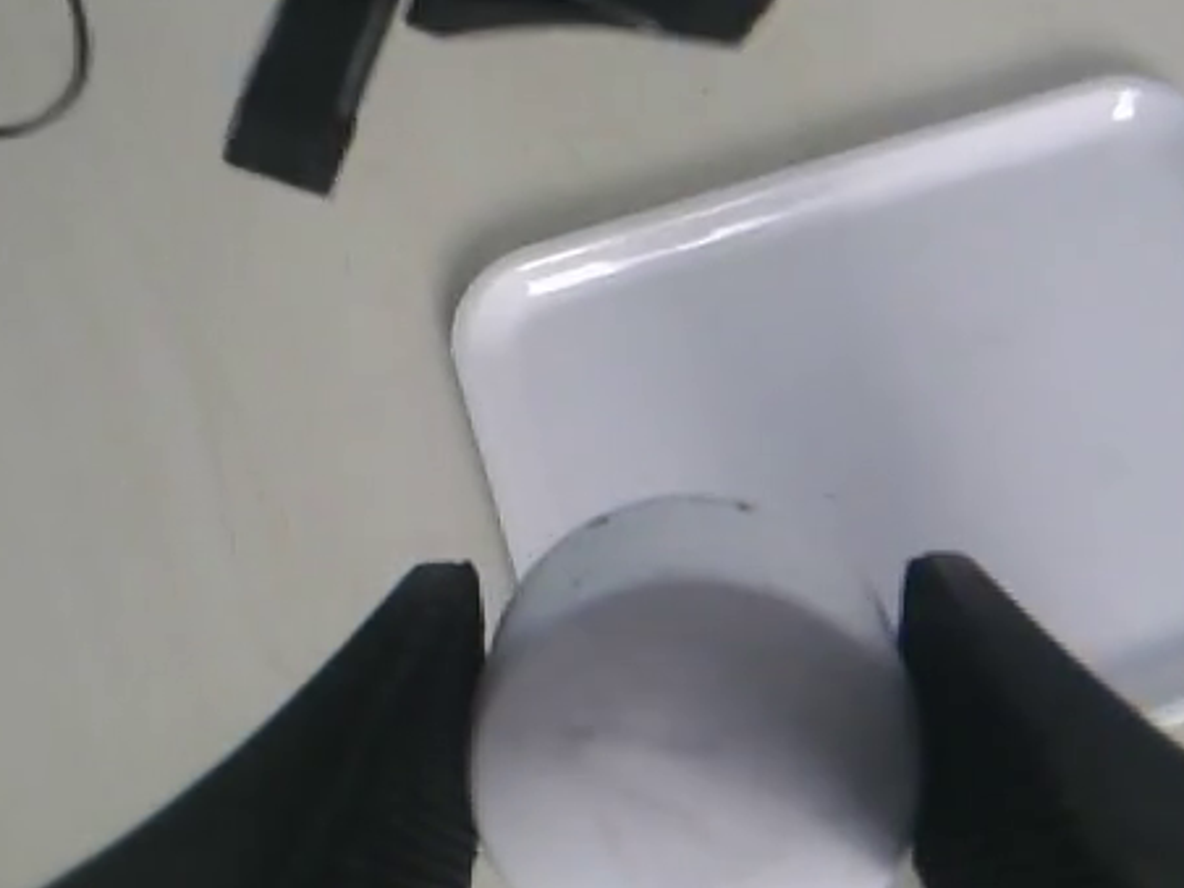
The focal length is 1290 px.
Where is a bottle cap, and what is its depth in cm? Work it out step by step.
Pixel: (692, 766)
Endpoints: (475, 736), (912, 736)
Apparent size = 912 - 475 = 437 px
Actual size ≈ 3.4 cm
Depth = focal length × actual size / apparent size = 1290 × 3.4 / 437 = 10.0 cm
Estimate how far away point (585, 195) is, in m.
0.42
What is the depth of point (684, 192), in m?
0.42
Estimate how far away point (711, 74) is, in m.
0.43
